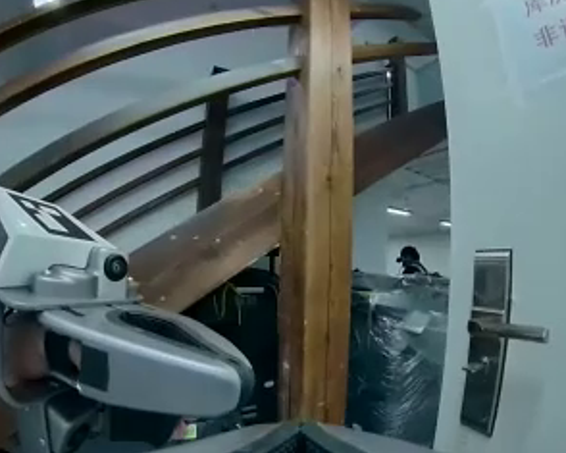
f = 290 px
Now find how far the surface at (464, 51) is from the wooden post at (318, 182). Round it.
~0.5 metres
How far do you reckon the surface at (110, 174) is from the surface at (131, 214)? Round it.
~0.3 metres
What's the camera's distance to the surface at (239, 99)? Round it.
~2.3 metres
